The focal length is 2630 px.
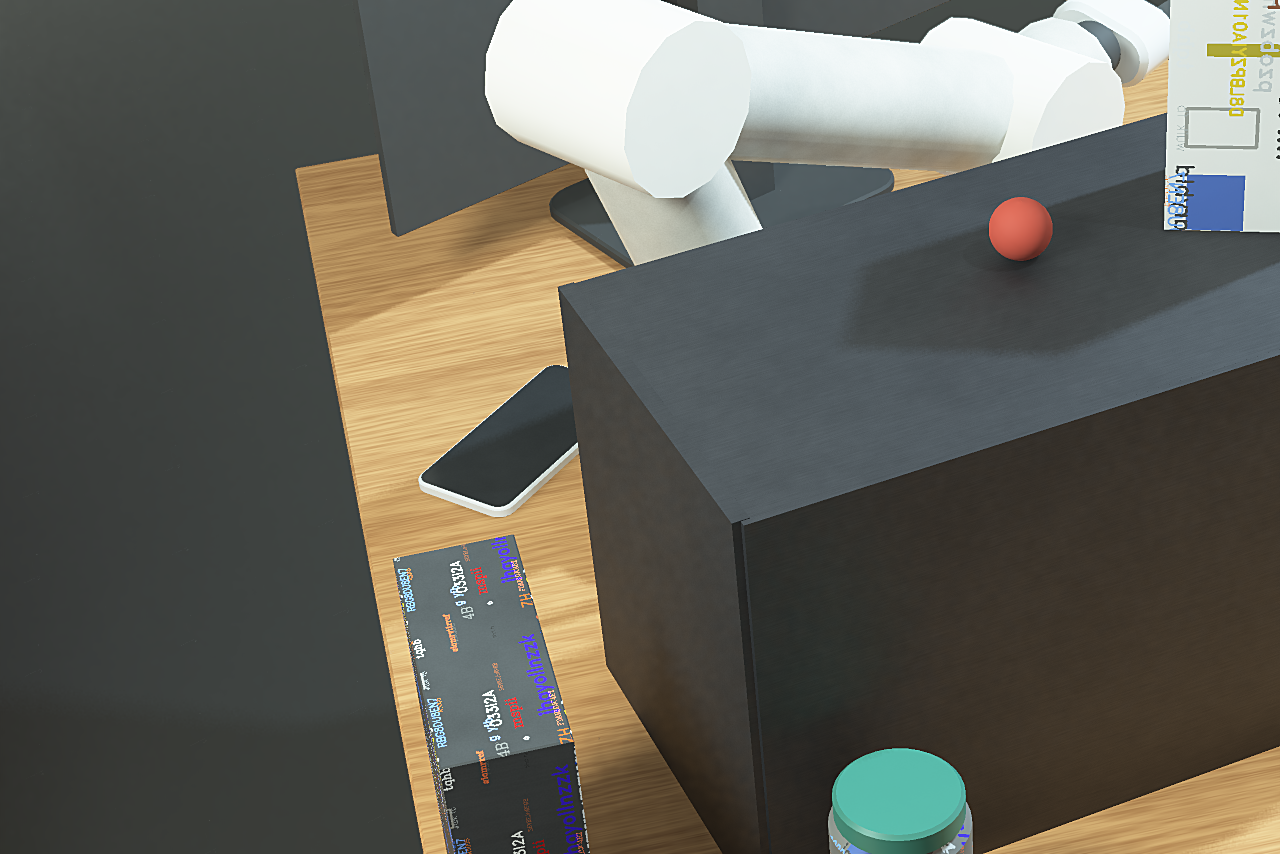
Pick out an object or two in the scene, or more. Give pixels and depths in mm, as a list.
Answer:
- ball (1020,229): 1346 mm

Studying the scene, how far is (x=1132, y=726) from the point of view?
1.379 m

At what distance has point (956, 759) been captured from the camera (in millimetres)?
1341

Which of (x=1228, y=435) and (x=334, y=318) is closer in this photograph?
(x=1228, y=435)

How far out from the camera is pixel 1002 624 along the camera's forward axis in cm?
130.3

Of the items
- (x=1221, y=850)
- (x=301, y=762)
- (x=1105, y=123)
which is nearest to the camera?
(x=1221, y=850)

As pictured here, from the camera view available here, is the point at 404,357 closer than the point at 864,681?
No

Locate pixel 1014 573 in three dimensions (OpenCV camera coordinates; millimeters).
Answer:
(183, 72, 1287)

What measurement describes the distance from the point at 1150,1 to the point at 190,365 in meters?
1.534

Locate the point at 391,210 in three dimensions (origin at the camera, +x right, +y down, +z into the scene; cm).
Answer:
(-16.9, -14.7, 178.4)

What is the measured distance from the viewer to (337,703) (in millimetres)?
2746

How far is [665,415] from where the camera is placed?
1.282 meters

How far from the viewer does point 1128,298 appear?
4.364 ft

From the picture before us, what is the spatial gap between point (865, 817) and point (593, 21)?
0.458 metres

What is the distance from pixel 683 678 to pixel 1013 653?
0.175m

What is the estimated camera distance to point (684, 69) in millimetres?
1407

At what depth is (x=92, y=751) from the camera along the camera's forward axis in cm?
271.9

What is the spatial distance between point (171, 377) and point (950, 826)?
218.7 cm
